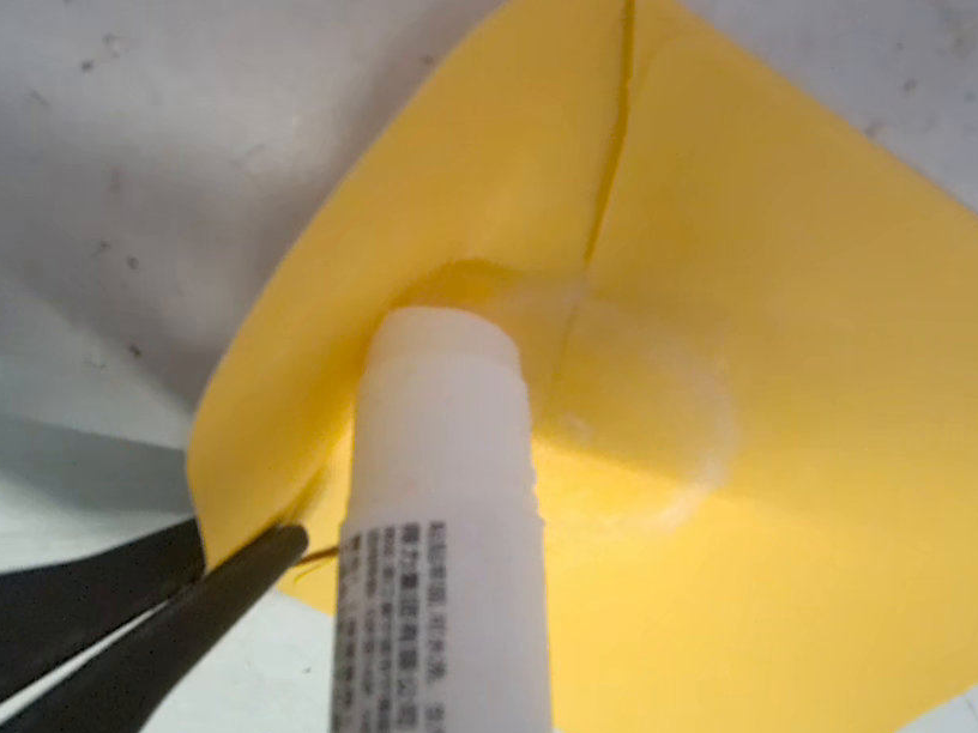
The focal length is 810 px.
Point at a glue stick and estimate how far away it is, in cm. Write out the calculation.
Pixel: (442, 518)
Edges: (331, 695), (549, 695)
Apparent size = 549 − 331 = 218 px
Actual size ≈ 2.3 cm
Depth = focal length × actual size / apparent size = 810 × 2.3 / 218 = 8.5 cm
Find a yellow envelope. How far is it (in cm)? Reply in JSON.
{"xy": [852, 455], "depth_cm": 11.5}
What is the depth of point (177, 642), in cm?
10.5
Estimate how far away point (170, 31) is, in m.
0.096
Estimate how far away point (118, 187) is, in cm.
10.8
